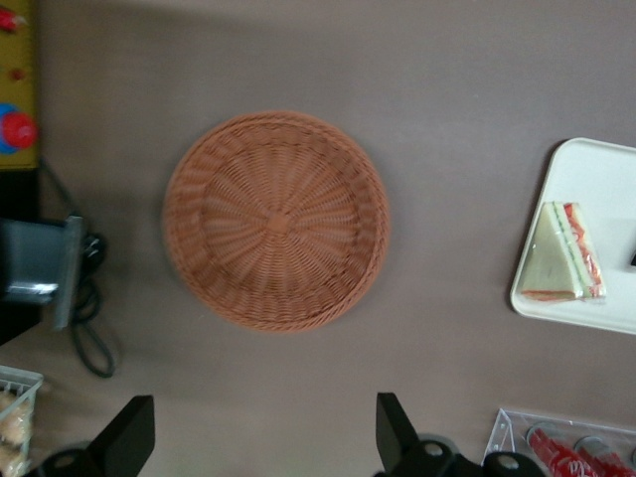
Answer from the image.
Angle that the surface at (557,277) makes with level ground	90°
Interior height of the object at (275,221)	3.9 cm
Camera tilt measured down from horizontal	78°
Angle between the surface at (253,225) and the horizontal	1°
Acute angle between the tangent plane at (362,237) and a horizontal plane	48°
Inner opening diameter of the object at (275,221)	28.1 cm
